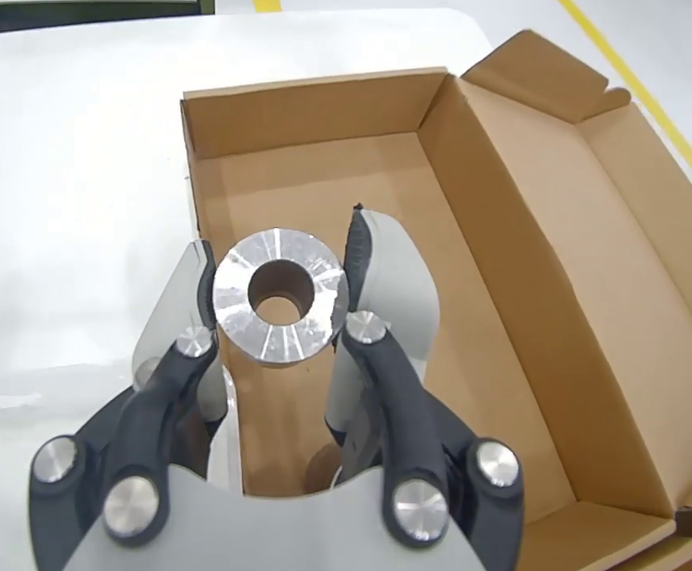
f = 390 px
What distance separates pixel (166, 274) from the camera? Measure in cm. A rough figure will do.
about 27 centimeters
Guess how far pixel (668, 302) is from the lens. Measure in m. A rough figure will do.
about 0.35 meters
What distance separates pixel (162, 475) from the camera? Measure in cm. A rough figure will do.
about 6 centimeters
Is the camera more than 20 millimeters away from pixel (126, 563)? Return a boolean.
true
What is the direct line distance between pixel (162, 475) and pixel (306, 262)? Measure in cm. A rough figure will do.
about 7 centimeters
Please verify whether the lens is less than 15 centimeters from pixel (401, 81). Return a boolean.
false
